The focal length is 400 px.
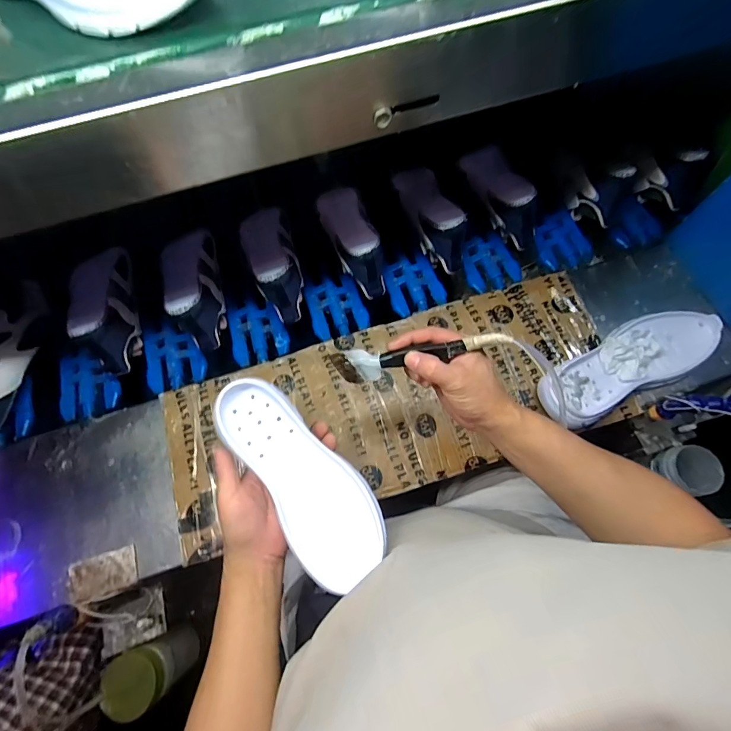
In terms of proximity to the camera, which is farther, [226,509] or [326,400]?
[326,400]

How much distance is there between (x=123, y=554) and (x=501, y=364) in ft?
1.915

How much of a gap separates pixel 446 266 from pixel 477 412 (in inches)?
13.93

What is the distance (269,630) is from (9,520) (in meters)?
0.428

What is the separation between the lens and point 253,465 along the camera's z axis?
0.431 m

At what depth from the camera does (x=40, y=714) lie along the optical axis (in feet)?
1.914

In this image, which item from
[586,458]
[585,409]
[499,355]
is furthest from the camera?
[499,355]

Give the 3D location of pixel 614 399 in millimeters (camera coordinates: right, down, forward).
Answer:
(345, 47, 557)

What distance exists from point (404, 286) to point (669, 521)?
1.586 ft

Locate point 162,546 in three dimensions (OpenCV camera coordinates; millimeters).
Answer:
(-273, 244, 542)

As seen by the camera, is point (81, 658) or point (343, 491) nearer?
point (343, 491)

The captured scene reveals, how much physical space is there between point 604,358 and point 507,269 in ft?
0.728

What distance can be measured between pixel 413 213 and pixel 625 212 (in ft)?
1.294

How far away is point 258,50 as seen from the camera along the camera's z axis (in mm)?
298

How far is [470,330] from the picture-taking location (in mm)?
630

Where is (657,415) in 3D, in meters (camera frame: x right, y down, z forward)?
(0.416, 0.071, 0.573)

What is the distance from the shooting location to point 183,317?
59.2 centimetres

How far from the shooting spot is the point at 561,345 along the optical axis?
61.5cm

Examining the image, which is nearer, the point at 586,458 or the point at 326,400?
the point at 586,458

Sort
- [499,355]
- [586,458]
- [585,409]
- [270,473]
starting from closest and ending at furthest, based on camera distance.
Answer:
1. [586,458]
2. [270,473]
3. [585,409]
4. [499,355]

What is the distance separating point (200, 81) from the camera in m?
0.288

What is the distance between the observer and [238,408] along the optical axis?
462mm

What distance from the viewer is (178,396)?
602mm
